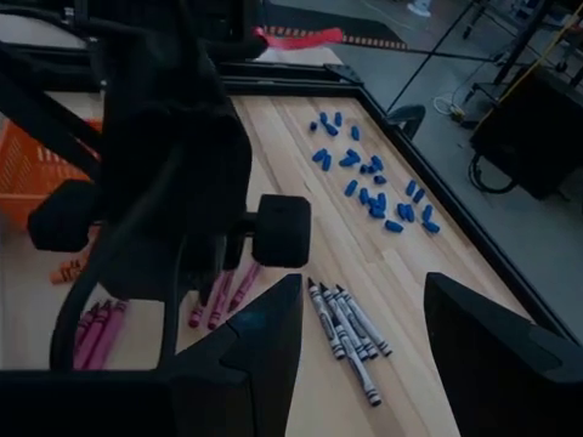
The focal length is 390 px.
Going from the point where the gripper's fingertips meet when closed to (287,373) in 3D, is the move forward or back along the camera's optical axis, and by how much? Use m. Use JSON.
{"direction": "back", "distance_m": 0.022}

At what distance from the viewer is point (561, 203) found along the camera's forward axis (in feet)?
7.459

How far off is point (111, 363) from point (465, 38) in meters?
4.650

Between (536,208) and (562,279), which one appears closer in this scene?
(562,279)

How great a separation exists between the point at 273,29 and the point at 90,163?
9.716ft

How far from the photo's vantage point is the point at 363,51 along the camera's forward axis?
10.080 ft

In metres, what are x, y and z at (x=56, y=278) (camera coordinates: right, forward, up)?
(-0.199, 0.354, -0.051)

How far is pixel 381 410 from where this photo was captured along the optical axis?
348mm

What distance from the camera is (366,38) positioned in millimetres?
3244

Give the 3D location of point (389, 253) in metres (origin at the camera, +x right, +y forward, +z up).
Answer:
(0.121, 0.482, -0.043)

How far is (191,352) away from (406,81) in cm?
315.4

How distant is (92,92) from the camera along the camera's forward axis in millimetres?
534

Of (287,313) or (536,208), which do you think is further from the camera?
(536,208)

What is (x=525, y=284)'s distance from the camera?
48.2cm

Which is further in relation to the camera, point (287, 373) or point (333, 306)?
point (333, 306)

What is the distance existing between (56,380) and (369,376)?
36.6 cm

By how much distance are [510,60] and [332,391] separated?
11.530 ft

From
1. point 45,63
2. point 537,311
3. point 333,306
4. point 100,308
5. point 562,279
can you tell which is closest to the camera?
point 100,308

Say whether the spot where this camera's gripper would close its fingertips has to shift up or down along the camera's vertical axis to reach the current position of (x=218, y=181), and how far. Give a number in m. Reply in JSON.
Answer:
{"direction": "up", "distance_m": 0.035}

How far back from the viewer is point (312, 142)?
59.5 cm

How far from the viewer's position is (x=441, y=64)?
3.309m

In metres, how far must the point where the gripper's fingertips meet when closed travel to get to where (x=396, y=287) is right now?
0.361

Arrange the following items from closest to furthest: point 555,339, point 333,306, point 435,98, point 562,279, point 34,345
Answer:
point 555,339 < point 34,345 < point 333,306 < point 562,279 < point 435,98

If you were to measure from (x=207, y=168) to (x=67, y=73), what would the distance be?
0.446 meters

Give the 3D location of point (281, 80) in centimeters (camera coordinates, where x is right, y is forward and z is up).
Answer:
(-1.6, 66.4, 22.9)

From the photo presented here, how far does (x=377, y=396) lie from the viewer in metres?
0.348

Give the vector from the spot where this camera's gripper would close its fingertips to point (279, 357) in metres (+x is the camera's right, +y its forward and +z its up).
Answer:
(-0.022, -0.029, -0.008)
